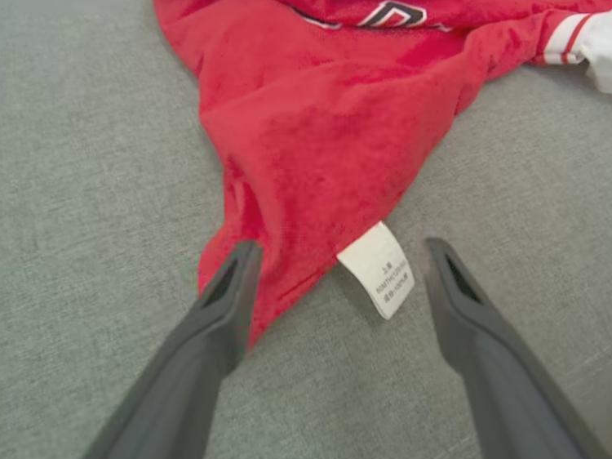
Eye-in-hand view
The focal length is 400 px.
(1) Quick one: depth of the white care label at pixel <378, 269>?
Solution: Its depth is about 155 millimetres.
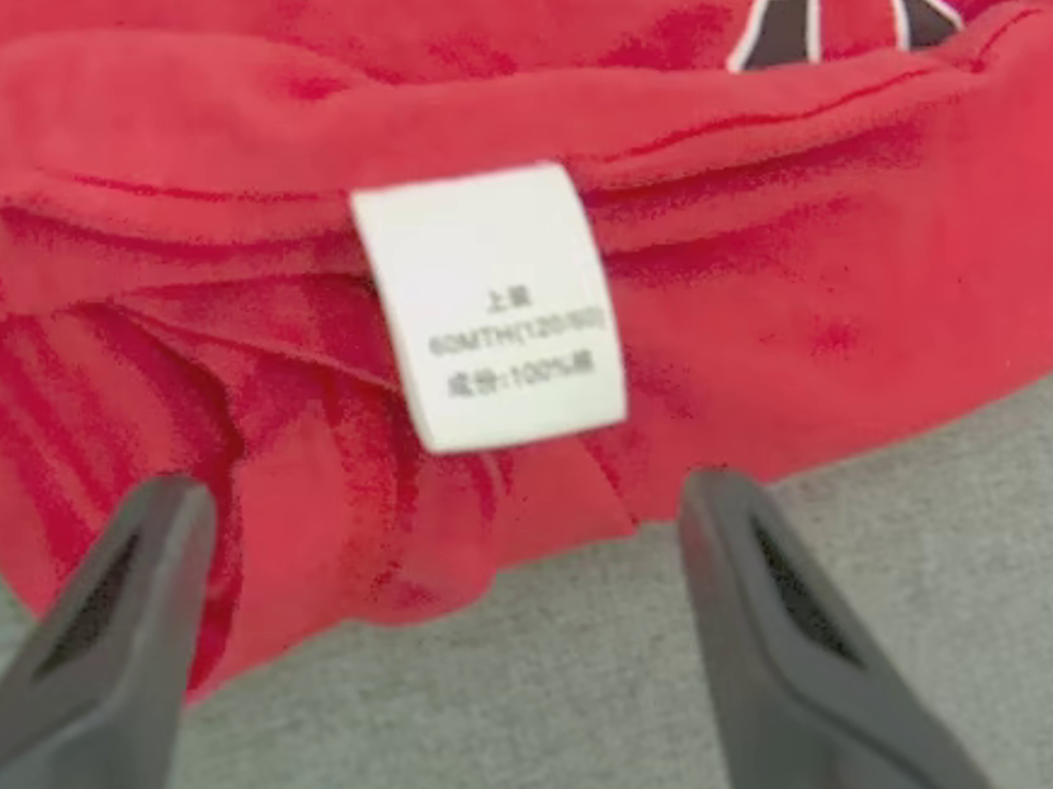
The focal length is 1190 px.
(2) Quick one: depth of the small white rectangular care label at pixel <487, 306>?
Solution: Its depth is about 126 millimetres.
